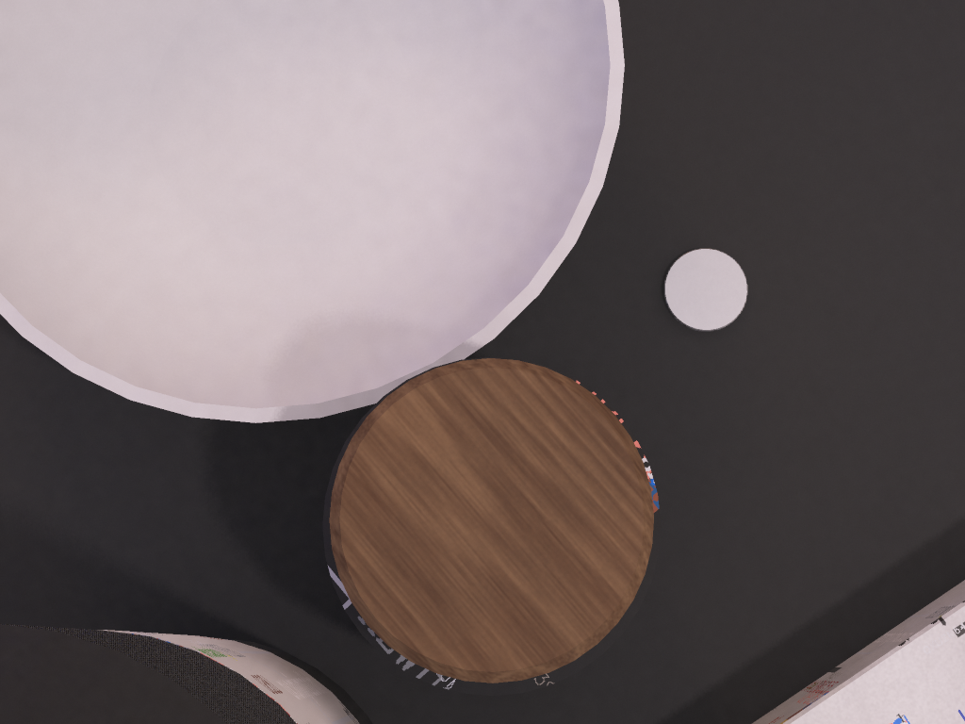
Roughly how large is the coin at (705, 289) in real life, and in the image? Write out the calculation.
Real size: about 1.9 cm
Opposite edges: (676, 319), (735, 260)
Size in the image = sqrt((735 - 676)^2 + (319 - 260)^2) = 83 px
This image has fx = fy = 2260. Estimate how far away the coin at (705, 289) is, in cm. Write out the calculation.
Distance = focal length * real size / size in the image = 2260 * 1.9 / 83 = 51.7 cm
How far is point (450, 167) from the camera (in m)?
0.513
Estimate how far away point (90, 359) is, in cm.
46.8
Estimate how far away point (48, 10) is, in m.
0.505
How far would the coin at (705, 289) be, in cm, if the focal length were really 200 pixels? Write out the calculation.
Distance = focal length * real size / size in the image = 200 * 1.9 / 83 = 4.6 cm
